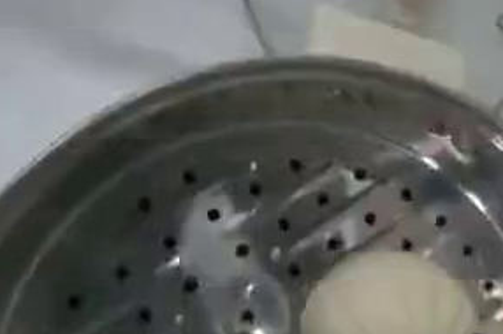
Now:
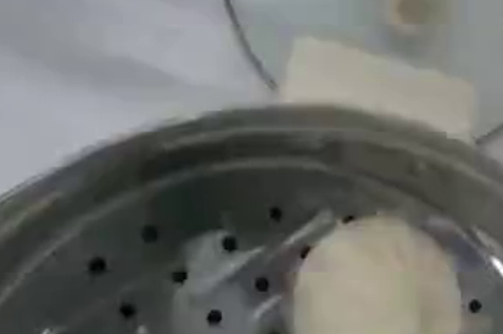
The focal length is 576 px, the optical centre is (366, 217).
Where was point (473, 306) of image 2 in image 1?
[468, 250]
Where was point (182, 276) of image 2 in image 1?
[215, 223]
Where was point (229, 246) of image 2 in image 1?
[255, 198]
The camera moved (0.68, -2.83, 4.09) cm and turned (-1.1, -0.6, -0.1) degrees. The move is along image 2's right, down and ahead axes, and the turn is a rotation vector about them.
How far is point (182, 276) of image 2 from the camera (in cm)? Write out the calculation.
Same point in image 1: (215, 223)
Lens distortion: small
Without the rotation = (215, 223) rotated by (1.1, 0.6, 0.1) degrees = (221, 212)
Disparity in y = 212 - 276 = -64 px
Pixels from centre = 212 - 217 = -5 px
Depth = (focal length * move down - pixels from centre * move ahead) / disparity = (576 * (-2.83) - (-5) * 4.09) / (-64) = (-1630.08 - (-20.45)) / (-64) = -1609.63 / (-64) = 25.2 cm
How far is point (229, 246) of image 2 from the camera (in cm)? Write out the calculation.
Same point in image 1: (255, 198)
Lens distortion: small
Without the rotation = (255, 198) rotated by (1.1, 0.6, 0.1) degrees = (261, 187)
Disparity in y = 187 - 246 = -59 px
Pixels from centre = 187 - 217 = -30 px
Depth = (focal length * move down - pixels from centre * move ahead) / disparity = (576 * (-2.83) - (-30) * 4.09) / (-59) = (-1630.08 - (-122.7)) / (-59) = -1507.38 / (-59) = 25.5 cm
